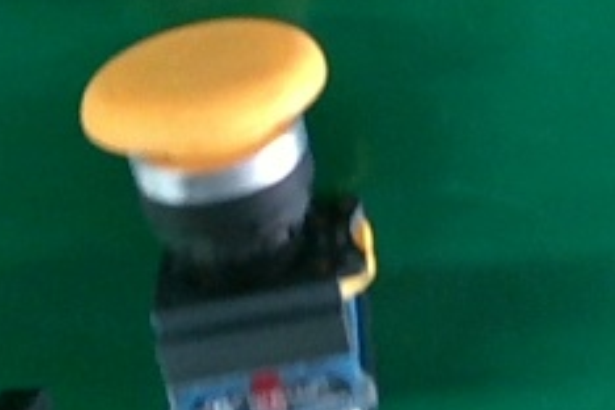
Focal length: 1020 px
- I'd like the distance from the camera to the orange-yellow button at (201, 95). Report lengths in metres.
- 0.160 m
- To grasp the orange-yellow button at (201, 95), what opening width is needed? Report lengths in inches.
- 1.5 in
